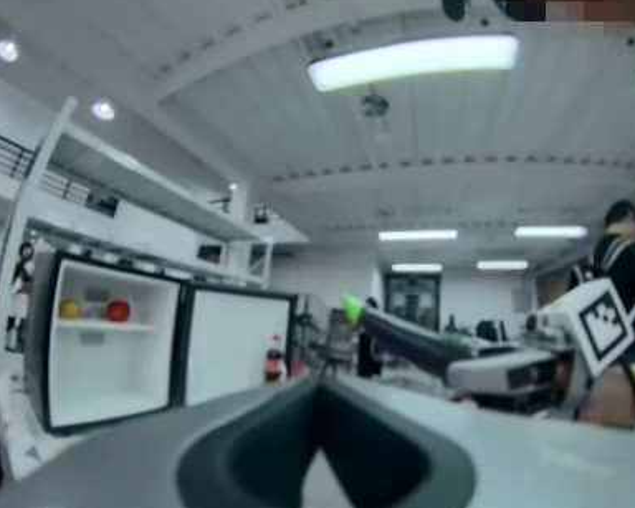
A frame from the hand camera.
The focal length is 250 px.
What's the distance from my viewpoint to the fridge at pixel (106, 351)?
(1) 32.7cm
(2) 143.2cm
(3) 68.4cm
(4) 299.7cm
3
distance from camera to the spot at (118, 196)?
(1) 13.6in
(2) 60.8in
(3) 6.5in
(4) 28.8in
2
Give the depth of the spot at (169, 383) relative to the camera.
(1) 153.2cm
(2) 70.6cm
2
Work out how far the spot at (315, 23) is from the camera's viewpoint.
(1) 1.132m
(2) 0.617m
1
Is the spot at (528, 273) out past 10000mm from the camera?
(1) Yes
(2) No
2
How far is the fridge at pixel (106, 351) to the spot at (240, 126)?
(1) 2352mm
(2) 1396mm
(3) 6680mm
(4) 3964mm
1
